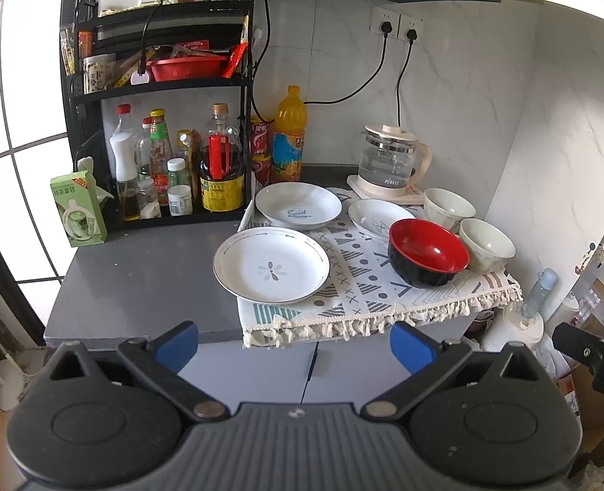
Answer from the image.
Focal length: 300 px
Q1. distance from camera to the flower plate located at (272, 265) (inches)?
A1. 20.8 inches or so.

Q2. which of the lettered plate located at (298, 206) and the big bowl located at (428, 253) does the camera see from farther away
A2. Farther: the lettered plate

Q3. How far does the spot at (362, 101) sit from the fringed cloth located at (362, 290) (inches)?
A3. ~22.1 inches

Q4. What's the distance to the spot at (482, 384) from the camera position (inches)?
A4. Its depth is about 2.4 inches.

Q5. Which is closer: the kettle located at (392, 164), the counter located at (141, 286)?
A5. the counter

